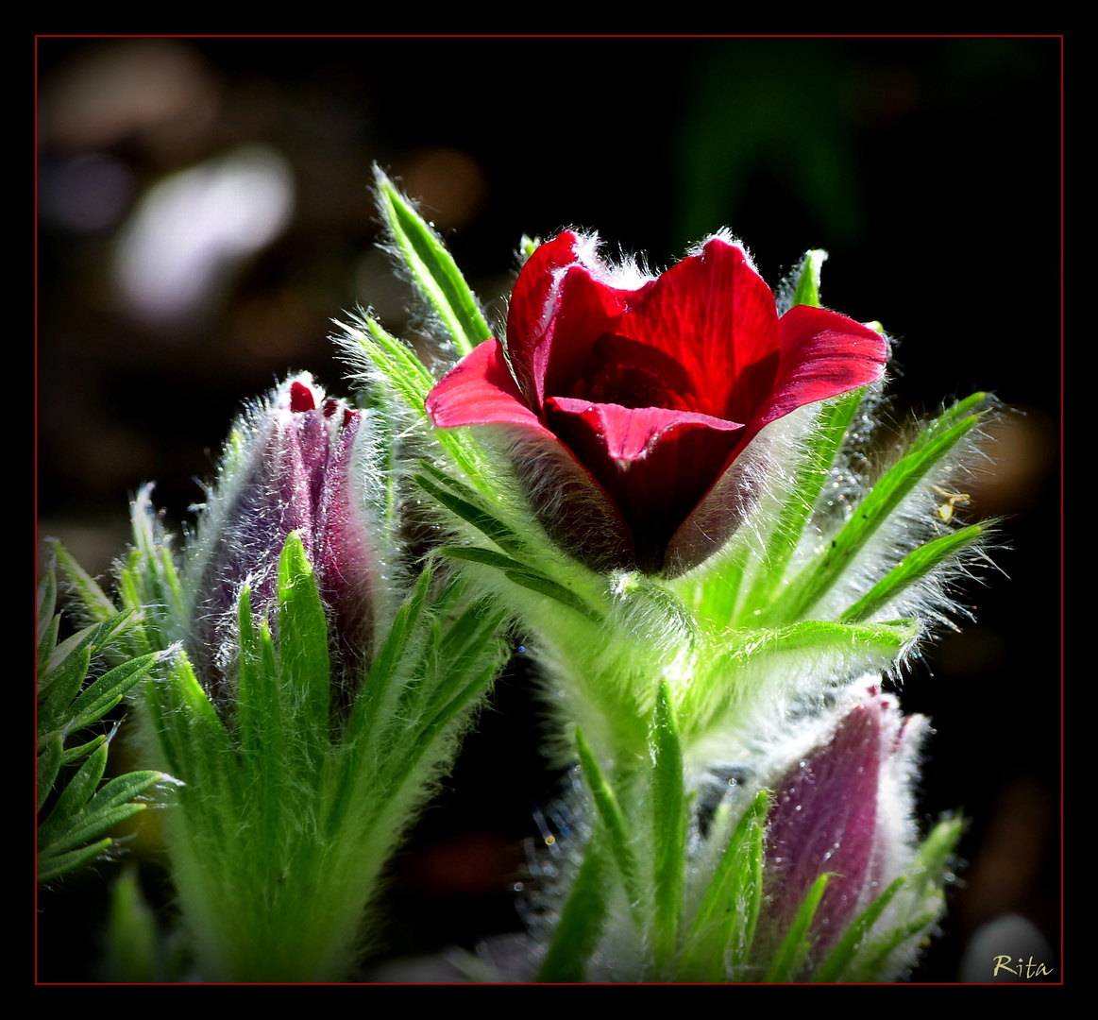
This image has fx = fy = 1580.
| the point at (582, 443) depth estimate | 135 millimetres |
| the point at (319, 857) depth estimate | 152 millimetres |
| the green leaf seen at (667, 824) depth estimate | 147 millimetres |
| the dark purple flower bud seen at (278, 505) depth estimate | 146 millimetres |
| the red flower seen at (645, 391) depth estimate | 139 millimetres |
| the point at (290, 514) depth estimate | 144 millimetres |
